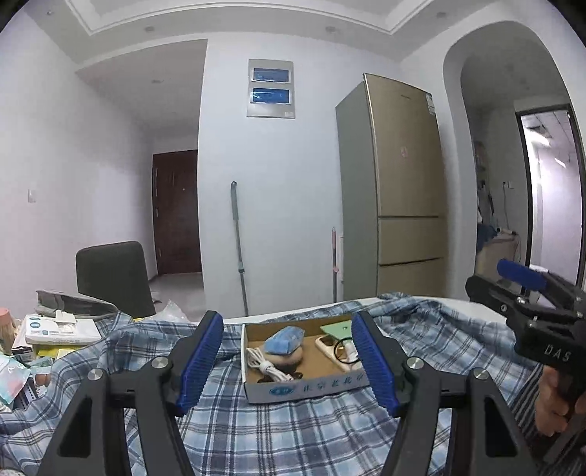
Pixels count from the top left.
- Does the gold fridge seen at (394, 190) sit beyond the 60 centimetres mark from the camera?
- yes
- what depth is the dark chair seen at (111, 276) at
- around 81.2 centimetres
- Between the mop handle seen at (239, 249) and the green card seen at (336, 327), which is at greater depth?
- the mop handle
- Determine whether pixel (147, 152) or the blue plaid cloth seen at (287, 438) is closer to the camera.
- the blue plaid cloth seen at (287, 438)
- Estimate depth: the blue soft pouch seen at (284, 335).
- around 36.0 centimetres
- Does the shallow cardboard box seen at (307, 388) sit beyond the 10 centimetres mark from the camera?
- yes
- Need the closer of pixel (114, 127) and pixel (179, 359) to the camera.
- pixel (179, 359)
